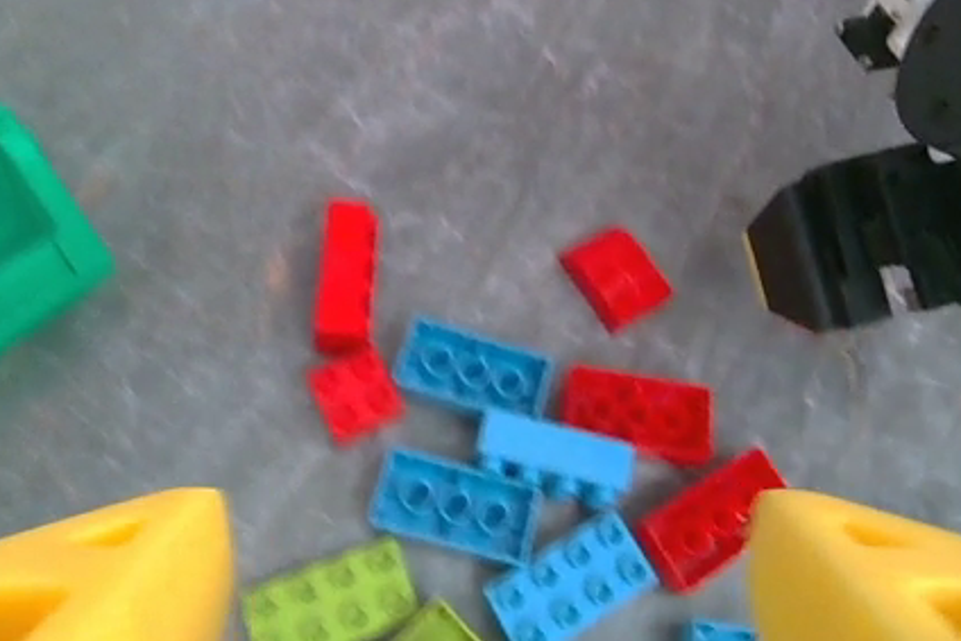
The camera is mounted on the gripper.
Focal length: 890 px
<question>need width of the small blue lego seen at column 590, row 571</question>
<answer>33 mm.</answer>
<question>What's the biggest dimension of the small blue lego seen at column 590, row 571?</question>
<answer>63 mm.</answer>
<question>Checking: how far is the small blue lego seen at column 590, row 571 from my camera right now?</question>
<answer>356 mm.</answer>
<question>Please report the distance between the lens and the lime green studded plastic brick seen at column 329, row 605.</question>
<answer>347 mm.</answer>
